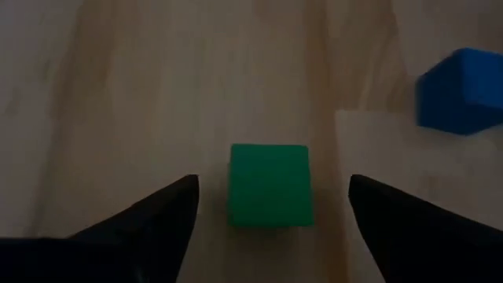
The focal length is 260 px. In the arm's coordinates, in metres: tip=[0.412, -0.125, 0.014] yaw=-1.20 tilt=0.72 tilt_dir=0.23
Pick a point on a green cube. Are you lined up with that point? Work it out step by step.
Green cube: at (270, 187)
Where the gripper would land, going straight down: (276, 188)
Gap right in the picture ≈ -0.006 m
Gap up in the picture ≈ -0.003 m
Picture right, in the arm's axes = (cos(yaw), sin(yaw)) = (cos(-1.20), sin(-1.20)) = (0.362, -0.932)
Picture up, in the arm's axes = (-sin(yaw), cos(yaw)) = (0.932, 0.362)
Move = gap right × picture right + gap up × picture up = -0.006 × (0.362, -0.932) + (-0.003) × (0.932, 0.362) = (-0.005, 0.005) m
Goal = tip + move = (0.412, -0.125) + (-0.005, 0.005) = (0.407, -0.120) m
Distance to move = √((-0.005)² + 0.005²) = 0.007 m
Lined up (within 0.02 m)? 0.007 < 0.02, so yes
